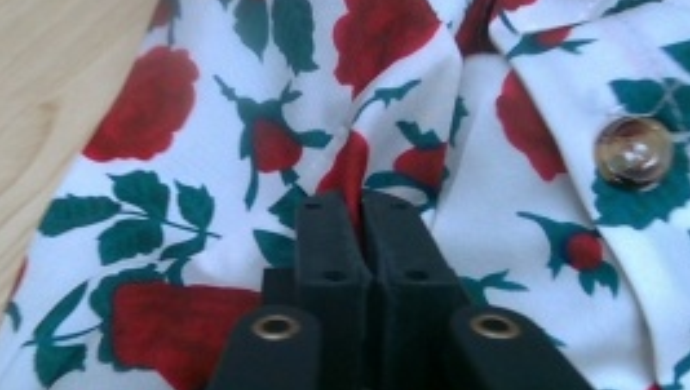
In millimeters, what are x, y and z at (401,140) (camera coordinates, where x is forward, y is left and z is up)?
(114, -11, 11)

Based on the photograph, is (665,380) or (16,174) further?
(16,174)

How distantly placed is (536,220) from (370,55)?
50mm

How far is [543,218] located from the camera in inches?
4.18

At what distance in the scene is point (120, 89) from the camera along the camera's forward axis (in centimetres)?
14.6

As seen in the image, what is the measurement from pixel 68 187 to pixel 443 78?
83 mm

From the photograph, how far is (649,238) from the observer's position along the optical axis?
102mm

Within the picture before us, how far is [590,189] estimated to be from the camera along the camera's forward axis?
0.106 m

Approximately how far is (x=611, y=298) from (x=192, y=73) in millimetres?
103

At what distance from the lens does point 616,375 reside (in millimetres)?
95

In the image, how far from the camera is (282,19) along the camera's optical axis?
0.467 feet

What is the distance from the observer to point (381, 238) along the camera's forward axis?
88 mm

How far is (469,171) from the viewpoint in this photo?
0.372 ft

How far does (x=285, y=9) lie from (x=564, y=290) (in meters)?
0.093

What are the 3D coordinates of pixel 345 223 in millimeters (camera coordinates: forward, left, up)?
(93, 0, -5)

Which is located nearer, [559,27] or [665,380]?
[665,380]

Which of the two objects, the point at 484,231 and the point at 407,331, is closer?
the point at 407,331
